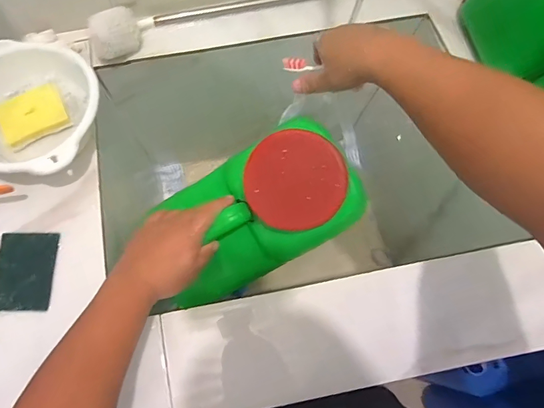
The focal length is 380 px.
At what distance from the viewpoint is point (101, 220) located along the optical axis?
0.518m

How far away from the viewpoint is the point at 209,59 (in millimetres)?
633

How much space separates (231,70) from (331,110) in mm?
280

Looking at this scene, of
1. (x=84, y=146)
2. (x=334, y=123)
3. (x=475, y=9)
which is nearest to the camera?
(x=84, y=146)

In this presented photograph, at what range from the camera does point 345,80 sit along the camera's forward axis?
43.2 centimetres

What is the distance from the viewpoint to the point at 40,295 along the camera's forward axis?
0.476 meters

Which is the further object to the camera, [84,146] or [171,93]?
[171,93]

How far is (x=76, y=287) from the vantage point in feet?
1.607

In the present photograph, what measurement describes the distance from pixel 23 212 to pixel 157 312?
0.823 ft

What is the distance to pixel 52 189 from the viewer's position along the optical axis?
531 mm

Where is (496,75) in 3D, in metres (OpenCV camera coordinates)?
(0.175, -0.104, 0.327)

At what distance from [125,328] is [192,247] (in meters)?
0.130

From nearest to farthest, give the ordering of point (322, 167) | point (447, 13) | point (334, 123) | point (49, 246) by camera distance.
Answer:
point (322, 167), point (49, 246), point (447, 13), point (334, 123)

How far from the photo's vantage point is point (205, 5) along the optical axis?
0.617 meters

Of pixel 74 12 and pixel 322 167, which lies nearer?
pixel 322 167

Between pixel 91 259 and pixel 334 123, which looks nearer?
pixel 91 259

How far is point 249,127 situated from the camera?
27.13 inches

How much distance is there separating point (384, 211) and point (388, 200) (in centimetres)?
3.7

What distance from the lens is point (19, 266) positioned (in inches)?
18.82

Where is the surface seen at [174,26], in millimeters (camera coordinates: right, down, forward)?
(-171, -309, 622)

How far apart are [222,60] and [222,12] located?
8.4 centimetres

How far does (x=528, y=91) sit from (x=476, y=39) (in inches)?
15.68

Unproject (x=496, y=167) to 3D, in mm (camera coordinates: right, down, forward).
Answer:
(176, -31, 335)
